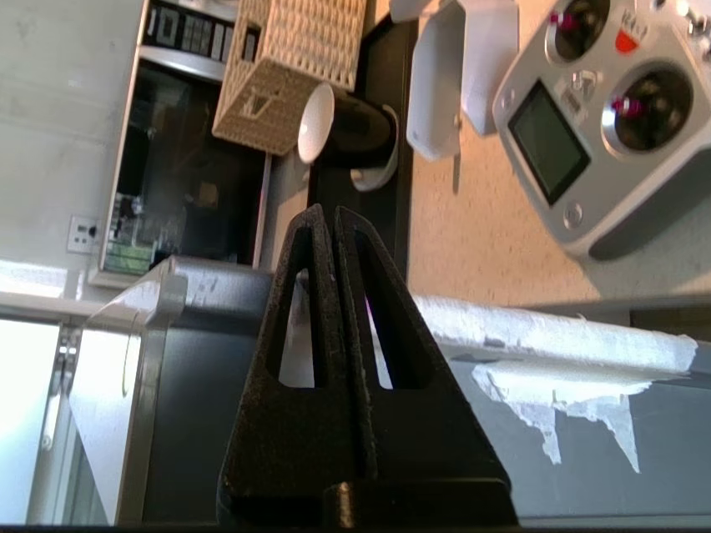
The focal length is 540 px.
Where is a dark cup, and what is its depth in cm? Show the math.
Location: (346, 138)
Edges: (302, 119), (394, 144)
Size in the image = √((394 - 302)² + (144 - 119)²) = 95 px
Real size ≈ 11.4 cm
Distance = focal length × real size / size in the image = 540 × 11.4 / 95 = 64.8 cm
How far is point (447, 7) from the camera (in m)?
0.507
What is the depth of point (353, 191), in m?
0.715
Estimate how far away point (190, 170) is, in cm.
98.0
